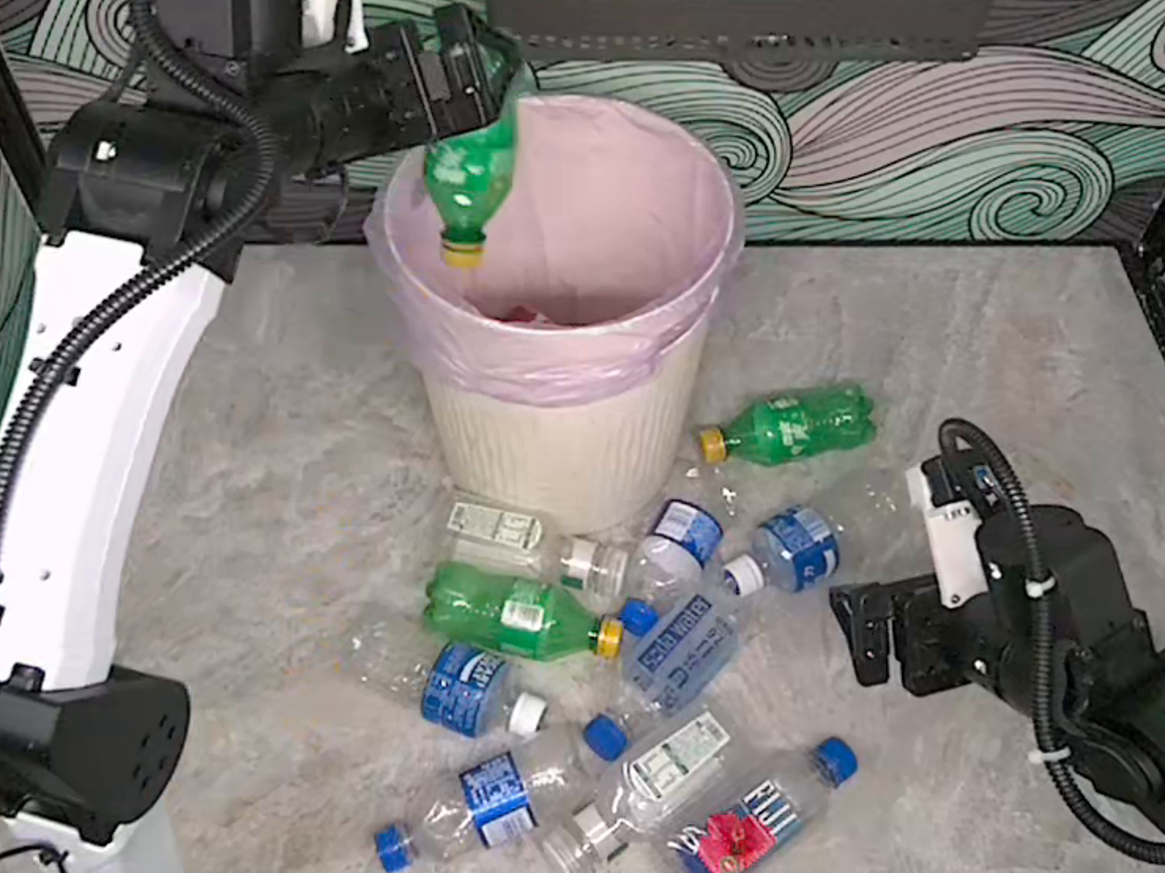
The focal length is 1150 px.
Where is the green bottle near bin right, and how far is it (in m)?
(834, 419), 1.027 m
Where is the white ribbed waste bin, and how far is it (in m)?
(595, 460), 0.912 m
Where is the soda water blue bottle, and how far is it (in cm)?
(686, 650), 88.1 cm
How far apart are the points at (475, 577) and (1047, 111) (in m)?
0.74
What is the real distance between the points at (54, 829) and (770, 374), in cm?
77.0
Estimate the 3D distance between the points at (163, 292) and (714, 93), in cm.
77.0
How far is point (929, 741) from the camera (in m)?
0.89
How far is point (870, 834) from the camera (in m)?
0.85
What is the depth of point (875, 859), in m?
0.84
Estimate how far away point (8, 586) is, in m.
0.44
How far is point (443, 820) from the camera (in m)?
0.80
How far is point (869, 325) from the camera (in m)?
1.18
